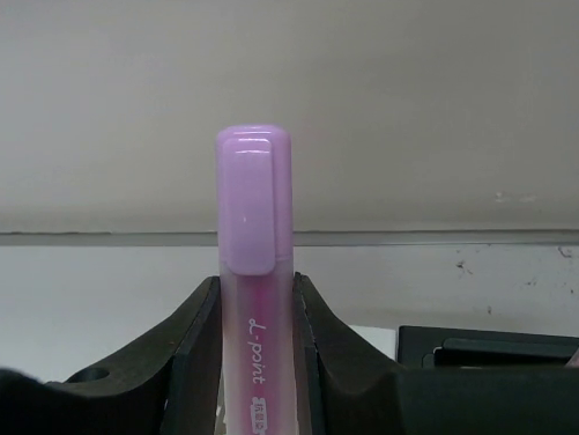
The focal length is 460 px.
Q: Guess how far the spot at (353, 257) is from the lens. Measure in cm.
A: approx. 41.3 cm
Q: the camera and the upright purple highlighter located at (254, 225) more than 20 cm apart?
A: no
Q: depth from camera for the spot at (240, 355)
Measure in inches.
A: approx. 5.7 in
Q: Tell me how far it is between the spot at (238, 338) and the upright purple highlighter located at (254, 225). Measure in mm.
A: approx. 37 mm
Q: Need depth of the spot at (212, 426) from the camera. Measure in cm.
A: approx. 10.9 cm
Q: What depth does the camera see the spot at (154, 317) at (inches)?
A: approx. 16.2 in
